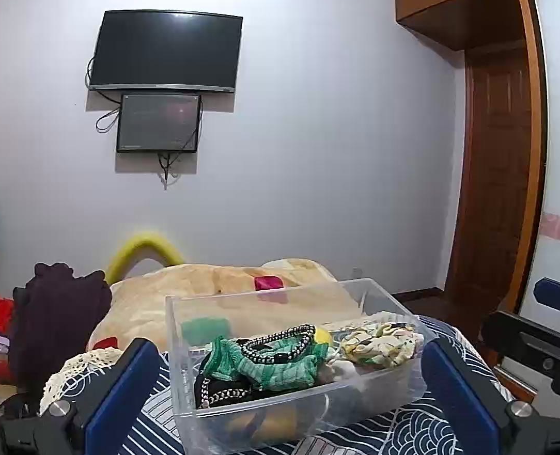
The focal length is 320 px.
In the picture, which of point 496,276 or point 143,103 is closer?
point 143,103

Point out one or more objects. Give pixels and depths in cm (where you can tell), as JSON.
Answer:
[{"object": "green knit cloth", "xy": [286, 370], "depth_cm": 22.8}, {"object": "dark garment", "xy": [56, 315], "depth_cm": 59.5}, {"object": "wooden door", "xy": [493, 186], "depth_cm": 181.8}, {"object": "clear plastic box", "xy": [208, 429]}, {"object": "floral cloth", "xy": [376, 344], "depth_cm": 24.2}]

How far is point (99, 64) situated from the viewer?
1202mm

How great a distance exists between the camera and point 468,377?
7.8 centimetres

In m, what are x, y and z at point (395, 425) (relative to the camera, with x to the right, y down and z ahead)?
(0.112, 0.190, 0.249)

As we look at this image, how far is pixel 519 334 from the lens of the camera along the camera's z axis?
99 millimetres

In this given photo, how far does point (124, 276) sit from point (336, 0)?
6.624 feet

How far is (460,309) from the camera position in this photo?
81.27 inches

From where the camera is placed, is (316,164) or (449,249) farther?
(449,249)

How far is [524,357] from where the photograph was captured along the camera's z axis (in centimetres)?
9.1

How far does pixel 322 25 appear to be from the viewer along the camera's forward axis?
1.604m

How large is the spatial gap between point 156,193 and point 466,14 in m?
2.114

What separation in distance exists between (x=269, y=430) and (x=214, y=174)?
4.819 ft

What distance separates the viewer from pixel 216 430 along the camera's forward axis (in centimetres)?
19.7

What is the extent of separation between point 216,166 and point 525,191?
1.864m

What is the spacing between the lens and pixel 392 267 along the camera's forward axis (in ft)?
7.016

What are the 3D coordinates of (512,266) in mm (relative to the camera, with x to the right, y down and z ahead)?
(1504, 222, 1645)

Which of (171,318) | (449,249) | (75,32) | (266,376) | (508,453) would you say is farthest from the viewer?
(449,249)
